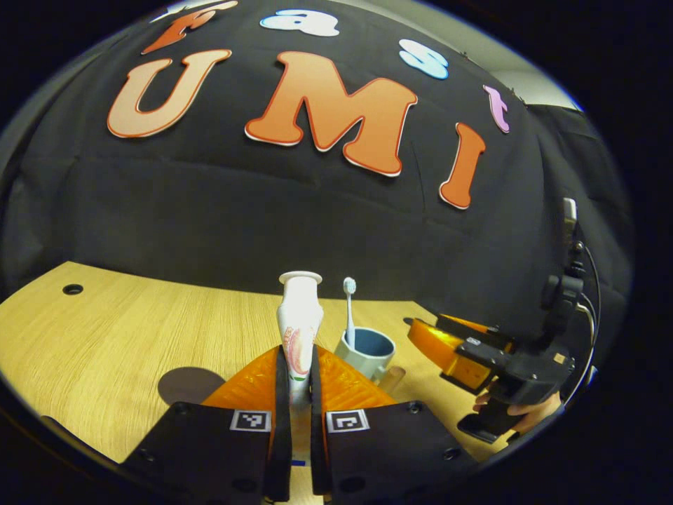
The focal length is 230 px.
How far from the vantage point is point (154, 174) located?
0.331 m

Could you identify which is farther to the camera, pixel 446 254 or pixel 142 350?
pixel 446 254

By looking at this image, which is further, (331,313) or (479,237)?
(479,237)

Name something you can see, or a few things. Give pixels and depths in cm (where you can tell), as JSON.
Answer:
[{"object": "wooden desk", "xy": [130, 337], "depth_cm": 22.0}, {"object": "coaster", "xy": [191, 384], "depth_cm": 20.4}, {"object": "white toothpaste tube", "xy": [298, 327], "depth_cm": 12.8}, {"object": "pale blue cup", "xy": [367, 351]}, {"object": "white toothbrush", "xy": [350, 308]}]

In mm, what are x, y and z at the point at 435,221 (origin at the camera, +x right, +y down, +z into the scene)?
(308, -109, 639)

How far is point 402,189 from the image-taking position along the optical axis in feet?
1.826

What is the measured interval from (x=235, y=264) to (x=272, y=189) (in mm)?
215

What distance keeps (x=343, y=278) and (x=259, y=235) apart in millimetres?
259

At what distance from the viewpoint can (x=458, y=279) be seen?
2.615 feet

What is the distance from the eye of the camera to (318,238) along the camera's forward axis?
52.9 centimetres

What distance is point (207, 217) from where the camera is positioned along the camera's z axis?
1.360 feet

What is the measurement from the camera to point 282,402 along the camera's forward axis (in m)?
0.077

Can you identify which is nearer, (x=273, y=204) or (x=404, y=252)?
(x=273, y=204)

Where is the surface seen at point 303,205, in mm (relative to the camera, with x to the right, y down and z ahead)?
(-71, -120, 483)

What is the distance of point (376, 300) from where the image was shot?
2.228 feet

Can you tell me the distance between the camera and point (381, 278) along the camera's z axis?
0.649 m

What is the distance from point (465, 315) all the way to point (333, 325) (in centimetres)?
80.3

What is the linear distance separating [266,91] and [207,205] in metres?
0.318
